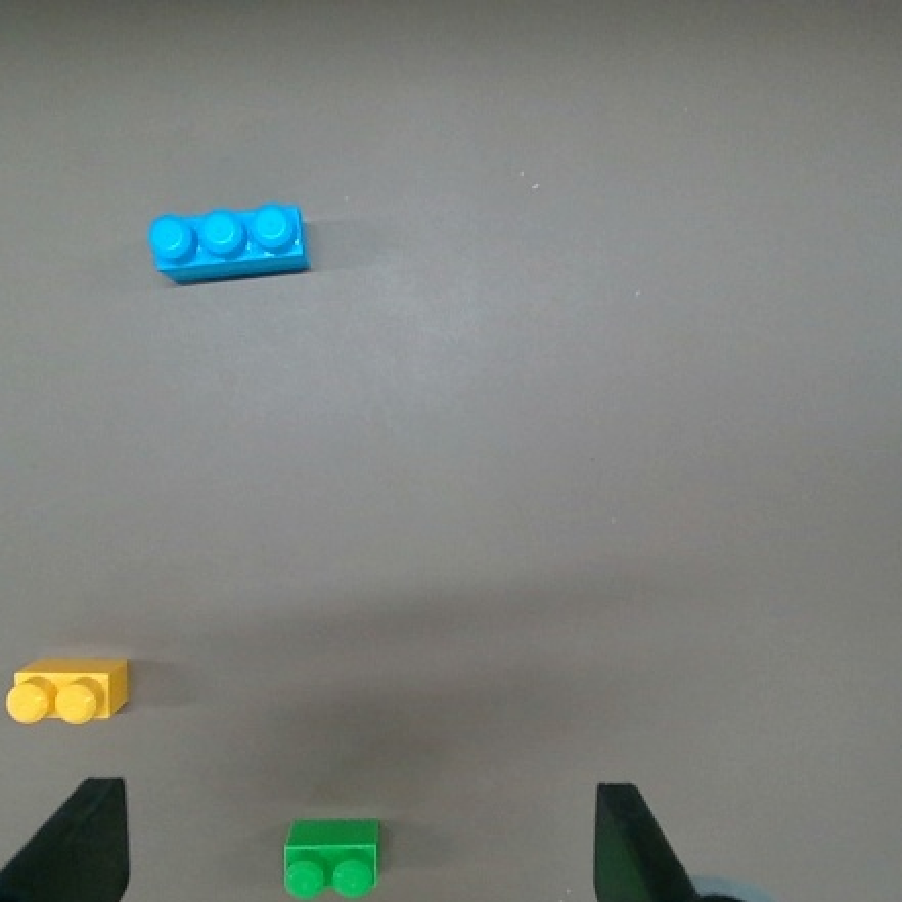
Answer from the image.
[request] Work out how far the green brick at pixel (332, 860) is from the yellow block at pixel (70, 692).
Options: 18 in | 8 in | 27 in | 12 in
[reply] 8 in
